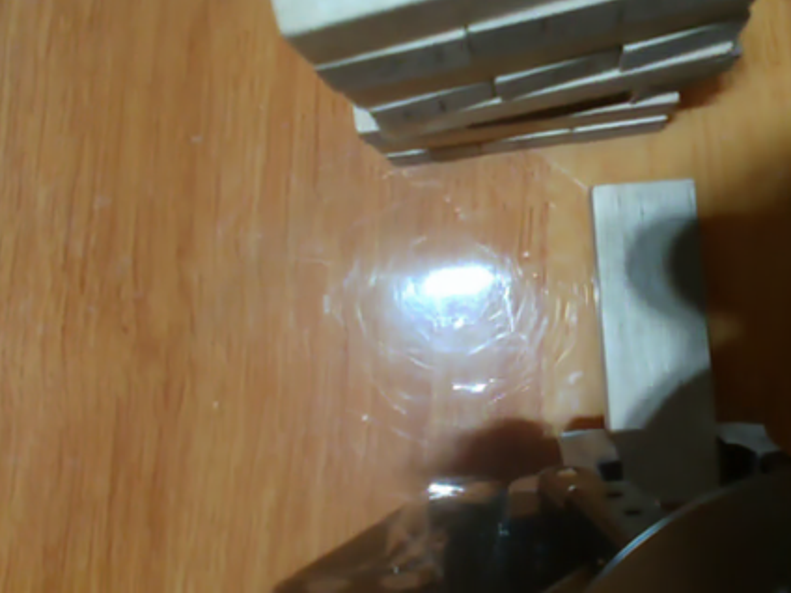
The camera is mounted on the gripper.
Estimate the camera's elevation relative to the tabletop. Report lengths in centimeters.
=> 23.1cm
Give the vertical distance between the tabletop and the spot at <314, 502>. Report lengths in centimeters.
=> 0.0cm
